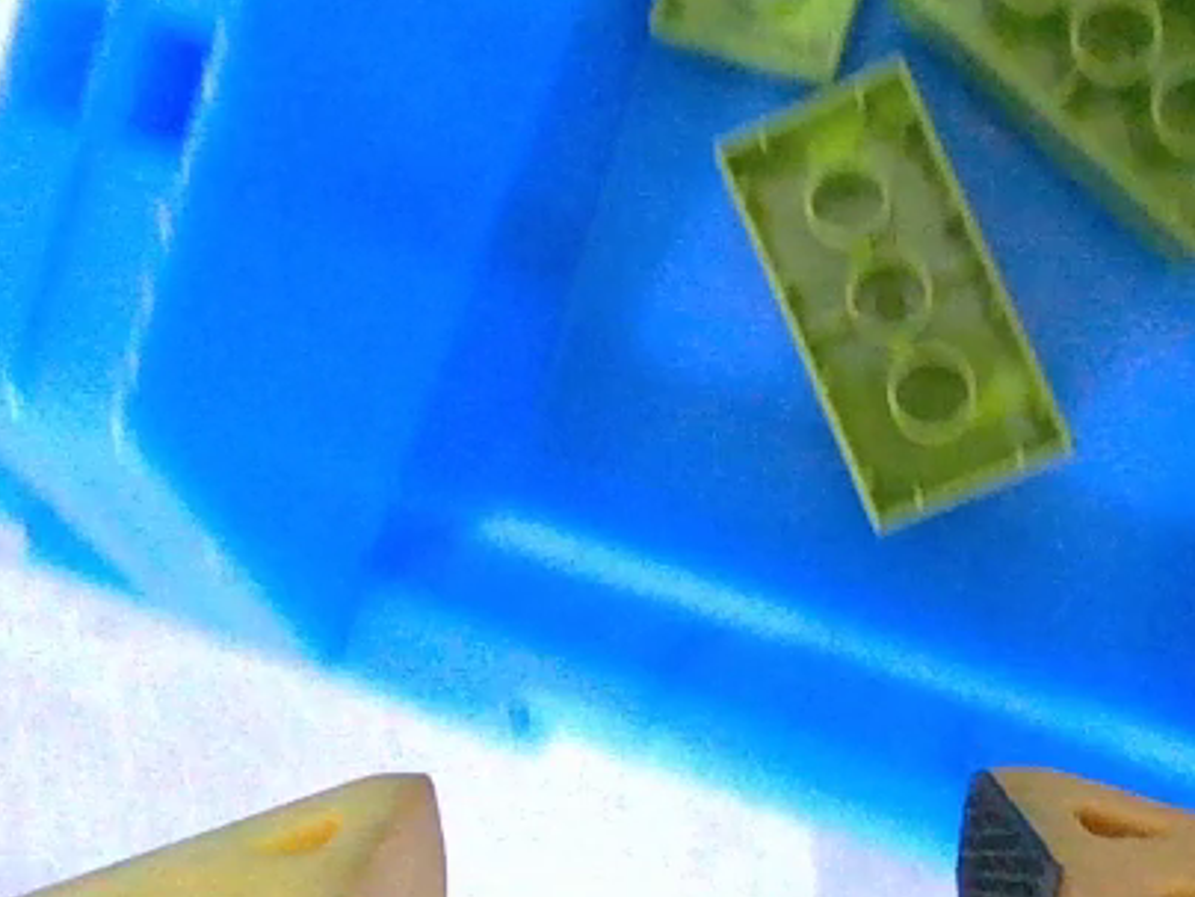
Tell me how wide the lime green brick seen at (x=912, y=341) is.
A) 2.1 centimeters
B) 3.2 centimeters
B)

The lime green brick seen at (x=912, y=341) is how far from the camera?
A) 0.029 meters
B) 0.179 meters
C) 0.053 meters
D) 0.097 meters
B)

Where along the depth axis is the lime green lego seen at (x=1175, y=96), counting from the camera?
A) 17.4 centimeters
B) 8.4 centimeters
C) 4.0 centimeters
A)

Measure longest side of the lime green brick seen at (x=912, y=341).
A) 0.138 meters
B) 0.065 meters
B)

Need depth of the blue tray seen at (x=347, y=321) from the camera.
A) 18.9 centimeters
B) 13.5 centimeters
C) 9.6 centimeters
B)

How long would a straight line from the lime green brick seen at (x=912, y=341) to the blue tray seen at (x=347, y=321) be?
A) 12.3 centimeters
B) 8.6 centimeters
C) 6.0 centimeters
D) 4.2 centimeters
B)

